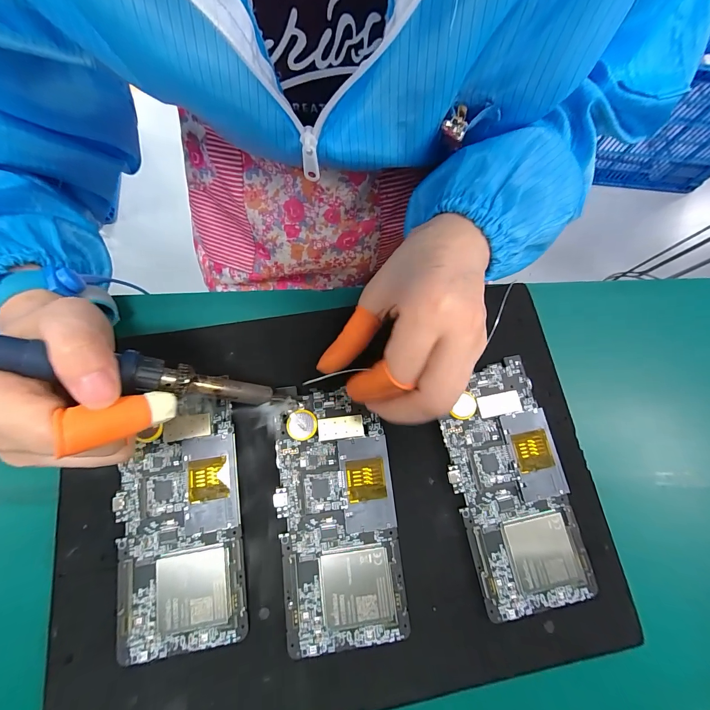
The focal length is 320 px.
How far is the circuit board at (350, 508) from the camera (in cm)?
20.5
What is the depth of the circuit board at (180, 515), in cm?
19.9
